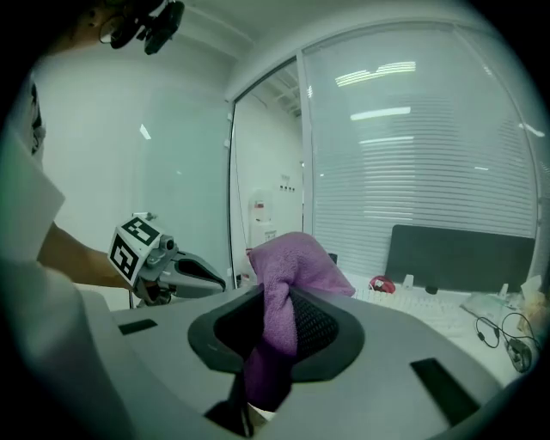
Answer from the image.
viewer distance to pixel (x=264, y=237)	68.7 inches
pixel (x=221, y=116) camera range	44.5 inches
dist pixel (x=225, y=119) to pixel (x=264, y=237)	60.1 inches
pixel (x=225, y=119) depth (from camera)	46.1 inches
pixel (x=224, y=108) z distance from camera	44.9 inches
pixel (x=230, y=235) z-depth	52.9 inches
